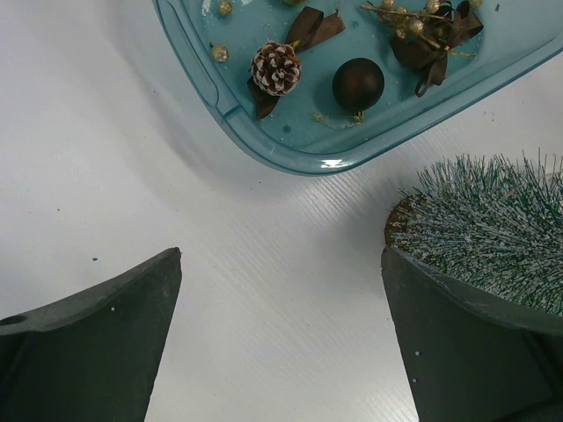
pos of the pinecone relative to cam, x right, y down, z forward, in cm (-0.7, -12.7, 29.2)
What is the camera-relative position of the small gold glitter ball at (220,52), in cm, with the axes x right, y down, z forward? (-5.9, -14.8, 31.2)
